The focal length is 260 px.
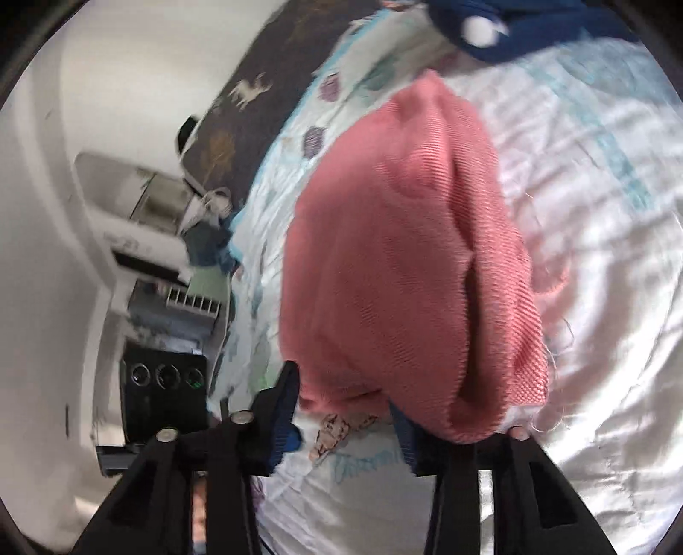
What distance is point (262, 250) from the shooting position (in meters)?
0.66

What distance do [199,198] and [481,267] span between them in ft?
5.42

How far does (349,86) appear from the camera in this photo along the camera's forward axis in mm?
462

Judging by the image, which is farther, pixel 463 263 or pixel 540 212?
pixel 540 212

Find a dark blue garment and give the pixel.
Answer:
[512, 30]

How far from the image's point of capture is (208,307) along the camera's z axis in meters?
3.98

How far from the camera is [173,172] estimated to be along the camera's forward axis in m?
1.40

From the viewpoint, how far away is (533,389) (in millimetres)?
61

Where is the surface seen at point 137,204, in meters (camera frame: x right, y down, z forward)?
(-2.852, -1.319, 2.632)

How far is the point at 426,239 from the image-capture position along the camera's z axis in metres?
0.08

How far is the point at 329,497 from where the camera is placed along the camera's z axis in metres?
0.14

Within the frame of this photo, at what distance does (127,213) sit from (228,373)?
3386 mm

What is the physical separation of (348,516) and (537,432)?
12.4cm

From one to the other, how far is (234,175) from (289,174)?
53.3 cm

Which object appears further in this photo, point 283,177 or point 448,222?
point 283,177

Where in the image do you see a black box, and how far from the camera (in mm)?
(167, 397), 146 mm

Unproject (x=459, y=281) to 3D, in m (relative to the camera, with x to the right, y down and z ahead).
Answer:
(0.032, -0.005, 0.068)

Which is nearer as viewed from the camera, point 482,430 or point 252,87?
point 482,430

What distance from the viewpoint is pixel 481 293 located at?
6.4cm
